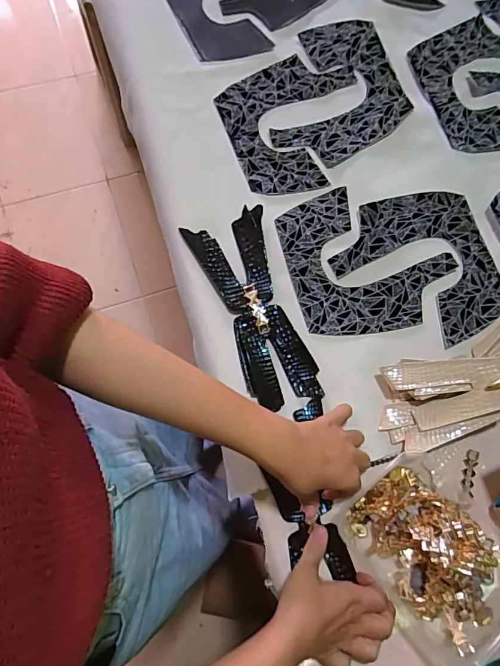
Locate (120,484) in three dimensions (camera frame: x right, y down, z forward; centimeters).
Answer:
(-9.9, 11.8, 33.4)

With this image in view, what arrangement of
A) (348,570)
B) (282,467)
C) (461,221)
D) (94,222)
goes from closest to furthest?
(282,467) < (348,570) < (461,221) < (94,222)

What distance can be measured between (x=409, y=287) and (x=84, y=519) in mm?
398

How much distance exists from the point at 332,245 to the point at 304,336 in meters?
0.118

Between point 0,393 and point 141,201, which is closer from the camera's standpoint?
point 0,393

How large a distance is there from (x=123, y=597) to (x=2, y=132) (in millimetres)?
1479

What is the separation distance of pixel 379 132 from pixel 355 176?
0.219ft

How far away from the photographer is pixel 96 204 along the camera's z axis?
4.332ft

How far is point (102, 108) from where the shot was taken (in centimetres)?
134.9

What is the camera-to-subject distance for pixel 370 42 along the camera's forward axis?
0.543 m

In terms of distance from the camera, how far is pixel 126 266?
127.6 cm

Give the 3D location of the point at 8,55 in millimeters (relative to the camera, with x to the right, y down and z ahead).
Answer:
(-799, -925, 1490)

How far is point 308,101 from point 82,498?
1.743 ft

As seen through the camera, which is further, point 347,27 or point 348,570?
point 347,27

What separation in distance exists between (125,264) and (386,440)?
102.9 cm

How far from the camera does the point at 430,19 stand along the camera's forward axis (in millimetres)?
560

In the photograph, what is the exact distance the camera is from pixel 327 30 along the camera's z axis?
551mm

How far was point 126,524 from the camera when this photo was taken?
335mm

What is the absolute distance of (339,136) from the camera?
531 mm

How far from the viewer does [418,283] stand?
0.476 metres

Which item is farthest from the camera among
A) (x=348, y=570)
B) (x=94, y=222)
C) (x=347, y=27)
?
(x=94, y=222)

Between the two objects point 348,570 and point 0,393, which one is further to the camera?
point 348,570

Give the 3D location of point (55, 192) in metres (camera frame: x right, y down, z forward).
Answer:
(-0.581, -0.424, 1.329)
